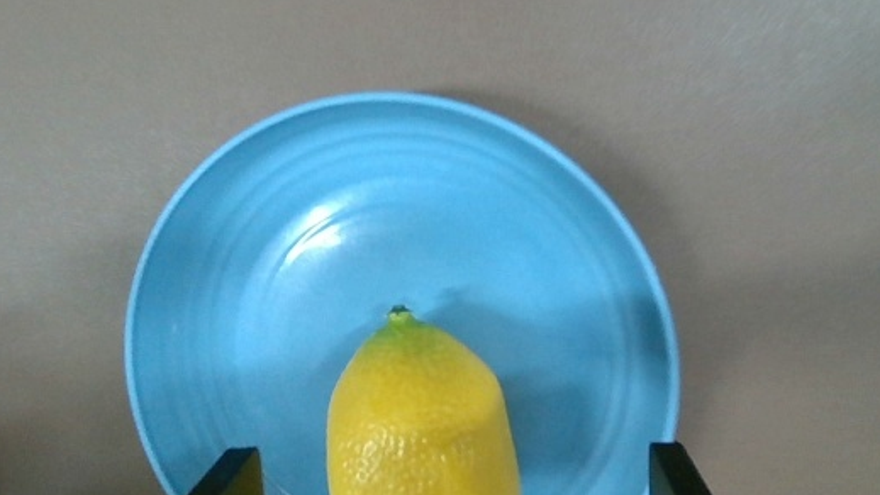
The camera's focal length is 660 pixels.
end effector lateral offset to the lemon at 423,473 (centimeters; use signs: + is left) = 1.2
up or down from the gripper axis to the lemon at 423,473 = down
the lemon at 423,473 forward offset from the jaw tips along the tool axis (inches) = 1.1
